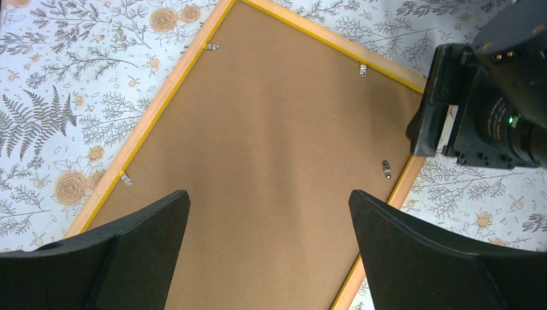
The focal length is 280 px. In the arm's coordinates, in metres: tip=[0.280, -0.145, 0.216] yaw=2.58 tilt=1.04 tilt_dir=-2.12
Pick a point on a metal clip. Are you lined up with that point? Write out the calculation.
Metal clip: at (386, 167)
Spot straight below the gripper: (276, 200)
Gap right in the picture ≈ 0.139 m
Gap up in the picture ≈ 0.042 m
Picture right, in the arm's axes = (cos(yaw), sin(yaw)) = (cos(2.58), sin(2.58)) = (-0.846, 0.533)
Picture up, in the arm's axes = (-sin(yaw), cos(yaw)) = (-0.533, -0.846)
Move = gap right · picture right + gap up · picture up = 0.139 · (-0.846, 0.533) + 0.042 · (-0.533, -0.846) = (-0.140, 0.039) m
Target = tip + move = (0.280, -0.145) + (-0.140, 0.039) = (0.140, -0.106) m
Distance to move = √((-0.140)² + 0.039²) = 0.145 m
Lined up (within 0.02 m)? 0.145 ≥ 0.02, so no
